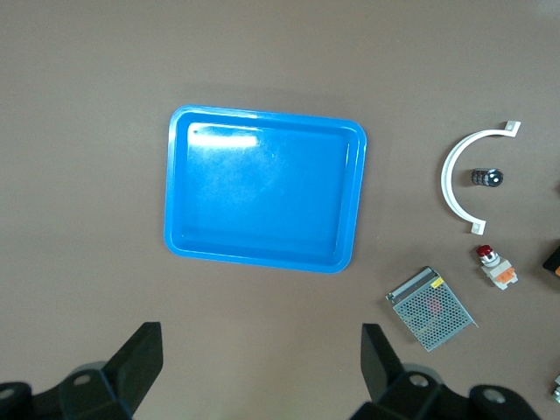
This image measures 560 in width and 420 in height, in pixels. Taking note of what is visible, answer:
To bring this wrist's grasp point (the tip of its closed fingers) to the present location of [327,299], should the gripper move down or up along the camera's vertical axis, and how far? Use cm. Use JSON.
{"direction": "down", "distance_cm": 10.0}

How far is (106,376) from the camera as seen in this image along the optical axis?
11.1 centimetres

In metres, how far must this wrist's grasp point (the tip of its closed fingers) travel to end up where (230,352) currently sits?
0.550

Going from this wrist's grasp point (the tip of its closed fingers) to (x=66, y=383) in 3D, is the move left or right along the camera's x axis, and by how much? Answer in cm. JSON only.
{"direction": "left", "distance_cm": 5.6}

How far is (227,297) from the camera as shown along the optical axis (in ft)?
2.123

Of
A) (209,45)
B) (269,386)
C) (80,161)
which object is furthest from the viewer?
(269,386)

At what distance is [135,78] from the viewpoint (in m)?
0.591

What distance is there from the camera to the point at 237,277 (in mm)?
640

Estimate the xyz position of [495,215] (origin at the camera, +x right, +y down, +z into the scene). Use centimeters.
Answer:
(38.1, 0.3, 60.3)

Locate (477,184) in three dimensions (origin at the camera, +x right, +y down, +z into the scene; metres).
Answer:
(0.335, -0.051, 0.581)

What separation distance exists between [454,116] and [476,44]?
12.1cm

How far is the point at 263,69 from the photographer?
0.580 metres

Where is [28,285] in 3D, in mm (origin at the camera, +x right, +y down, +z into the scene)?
(-499, 141, 659)

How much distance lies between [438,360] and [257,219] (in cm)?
44.4

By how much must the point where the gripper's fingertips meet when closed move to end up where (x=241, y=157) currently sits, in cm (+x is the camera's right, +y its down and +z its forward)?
(-6.2, -16.3, 43.9)

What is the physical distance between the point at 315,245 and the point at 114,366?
0.521 meters

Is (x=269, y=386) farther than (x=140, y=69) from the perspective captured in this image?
Yes

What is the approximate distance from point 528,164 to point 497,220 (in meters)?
0.110

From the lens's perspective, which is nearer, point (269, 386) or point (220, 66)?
point (220, 66)

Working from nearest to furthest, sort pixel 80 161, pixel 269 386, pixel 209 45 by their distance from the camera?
pixel 209 45
pixel 80 161
pixel 269 386

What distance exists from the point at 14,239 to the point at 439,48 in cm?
84.8

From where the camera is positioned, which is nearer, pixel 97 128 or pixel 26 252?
pixel 97 128

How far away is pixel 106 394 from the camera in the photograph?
0.096m

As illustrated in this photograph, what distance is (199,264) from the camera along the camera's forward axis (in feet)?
2.097

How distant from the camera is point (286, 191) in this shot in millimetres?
610

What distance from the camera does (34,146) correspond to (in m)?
0.616

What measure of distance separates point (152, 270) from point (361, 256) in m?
0.395
